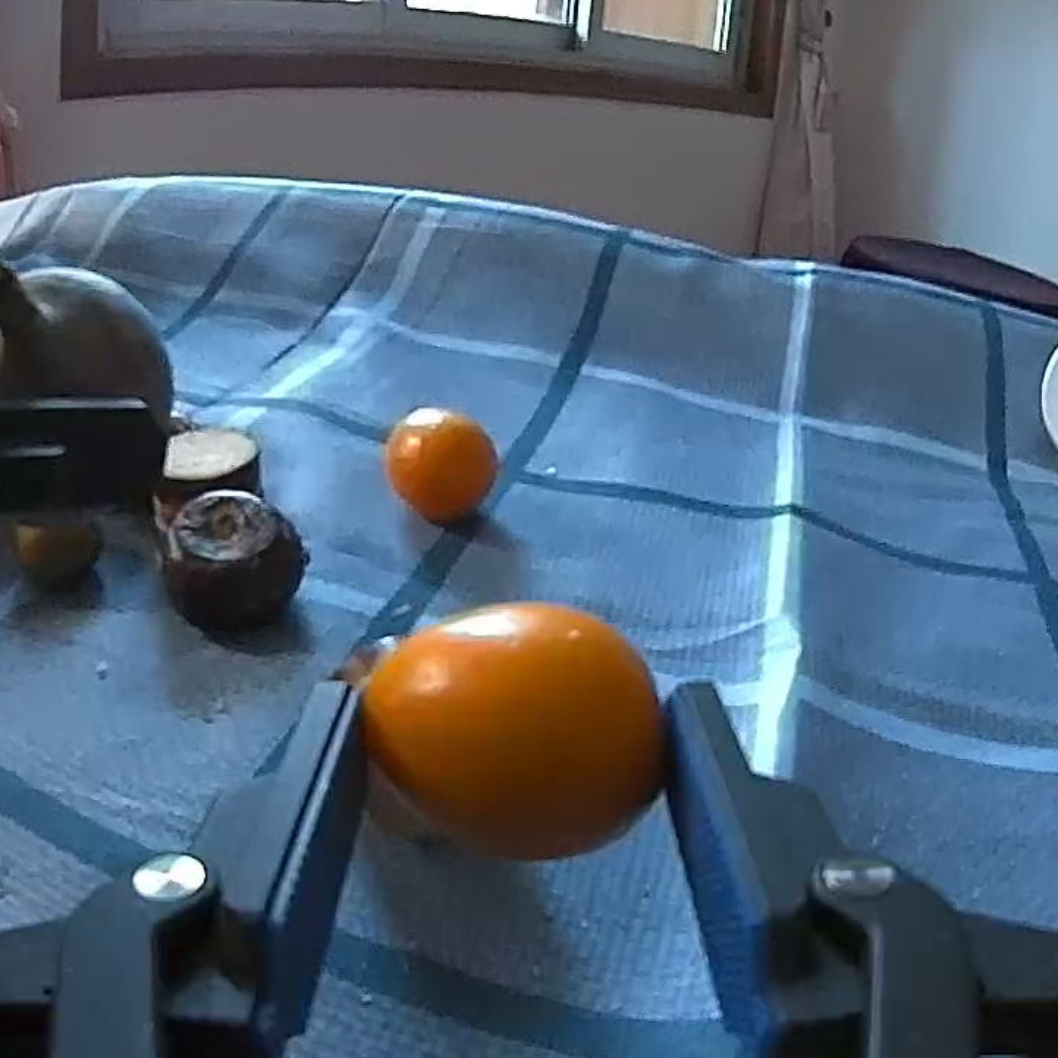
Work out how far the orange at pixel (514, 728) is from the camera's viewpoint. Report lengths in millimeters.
about 103 millimeters
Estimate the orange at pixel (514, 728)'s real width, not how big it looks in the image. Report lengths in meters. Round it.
about 0.04 meters
